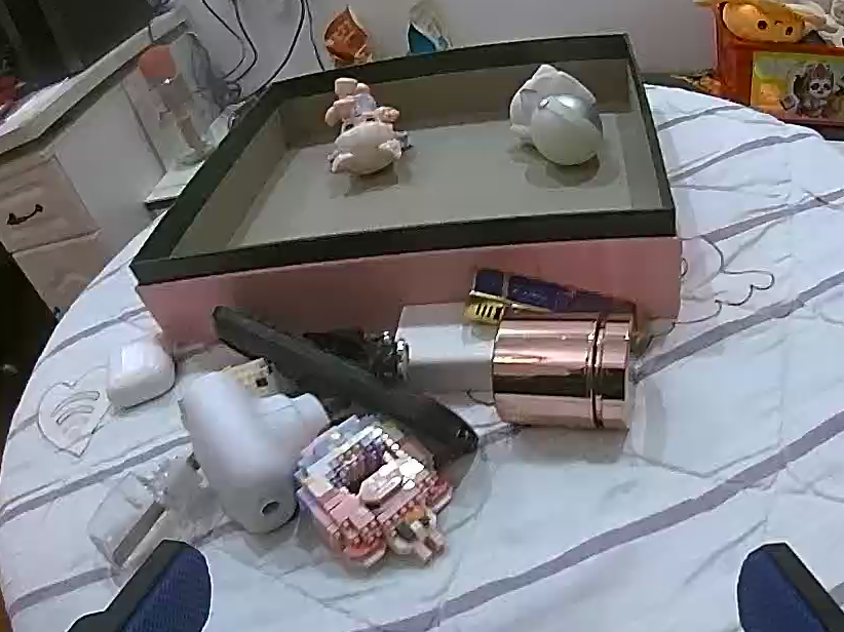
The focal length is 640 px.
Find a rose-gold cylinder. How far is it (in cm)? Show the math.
Location: (559, 367)
Edge pixels: (491, 369), (628, 372)
Size in pixels = √((628 − 491)² + (372 − 369)²) = 137 px
Real size ≈ 5.2 cm
Distance = focal length × real size / size in pixels = 640 × 5.2 / 137 = 24.3 cm
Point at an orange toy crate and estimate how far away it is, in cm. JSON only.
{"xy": [792, 80], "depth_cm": 90.6}
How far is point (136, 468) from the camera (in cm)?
28.5
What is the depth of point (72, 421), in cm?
31.8
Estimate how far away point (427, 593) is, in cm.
21.9
